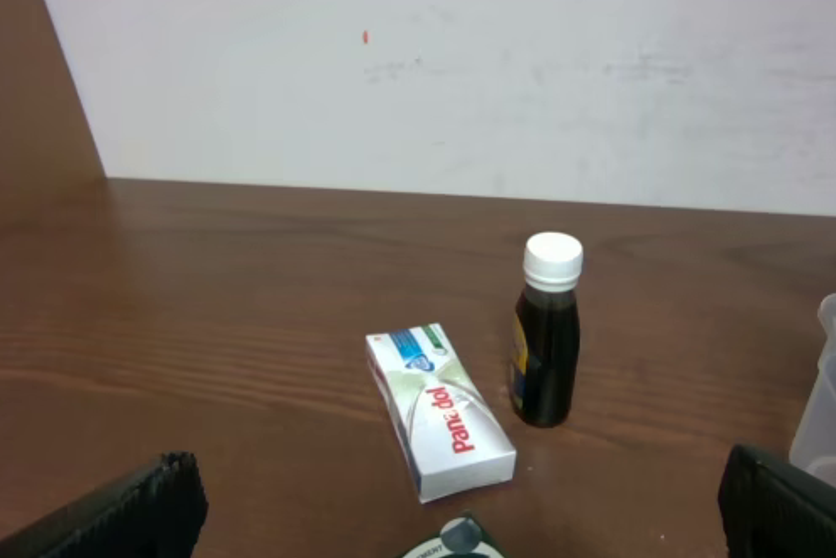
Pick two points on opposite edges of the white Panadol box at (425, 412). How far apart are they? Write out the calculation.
Physical size ≈ 4.9 cm
Opposite edges: (395, 424), (477, 393)
Size in pixels = √((477 - 395)² + (424 - 393)²) = 88 px
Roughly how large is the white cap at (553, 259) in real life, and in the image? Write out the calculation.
Physical size ≈ 3.1 cm
Opposite edges: (553, 233), (553, 292)
Size in pixels = 292 - 233 = 59 px
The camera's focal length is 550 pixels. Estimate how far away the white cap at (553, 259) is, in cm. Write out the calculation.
Distance = focal length × physical size / size in pixels = 550 × 3.1 / 59 = 28.9 cm
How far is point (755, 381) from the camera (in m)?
0.357
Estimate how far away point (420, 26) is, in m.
0.508
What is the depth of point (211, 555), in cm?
25.5
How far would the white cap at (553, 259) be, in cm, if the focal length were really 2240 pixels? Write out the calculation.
Distance = focal length × physical size / size in pixels = 2240 × 3.1 / 59 = 117.7 cm
